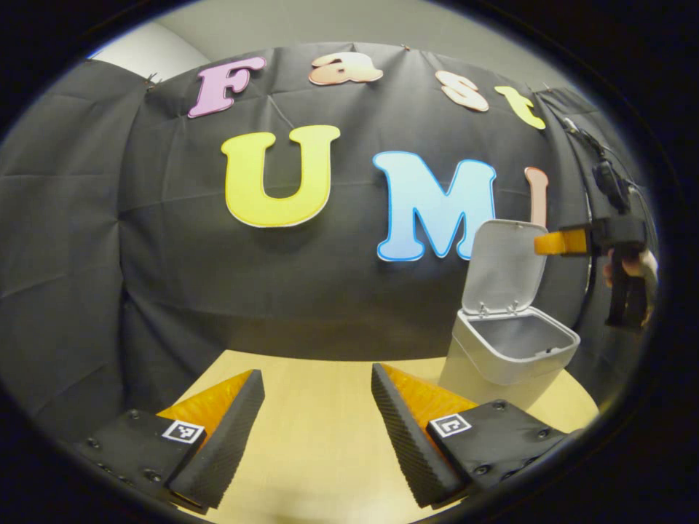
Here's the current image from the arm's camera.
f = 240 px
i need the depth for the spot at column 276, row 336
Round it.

~64 cm.

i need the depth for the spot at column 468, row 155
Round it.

~57 cm.

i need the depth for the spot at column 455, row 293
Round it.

~65 cm.

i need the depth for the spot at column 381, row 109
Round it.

~57 cm.

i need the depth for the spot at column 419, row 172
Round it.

~58 cm.

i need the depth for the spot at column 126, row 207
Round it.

~52 cm.

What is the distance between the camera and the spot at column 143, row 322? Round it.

~59 cm.

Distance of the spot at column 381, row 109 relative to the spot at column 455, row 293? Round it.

~67 cm.

